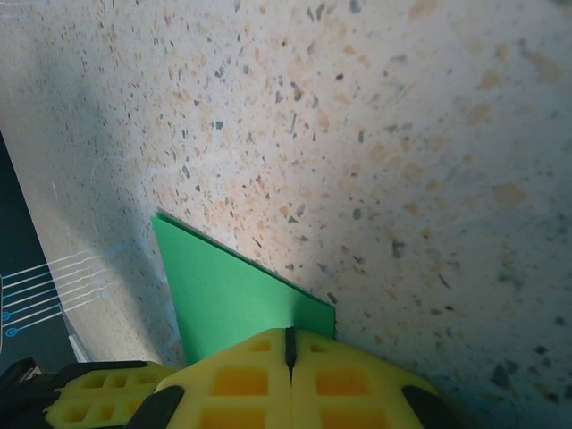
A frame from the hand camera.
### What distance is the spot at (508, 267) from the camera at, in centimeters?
5.0cm

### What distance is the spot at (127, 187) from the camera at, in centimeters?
16.4cm

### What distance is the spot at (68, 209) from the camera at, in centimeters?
30.4cm

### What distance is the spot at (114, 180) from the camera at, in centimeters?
17.6cm

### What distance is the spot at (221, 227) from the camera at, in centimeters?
10.8cm

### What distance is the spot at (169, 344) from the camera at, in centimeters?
19.1cm

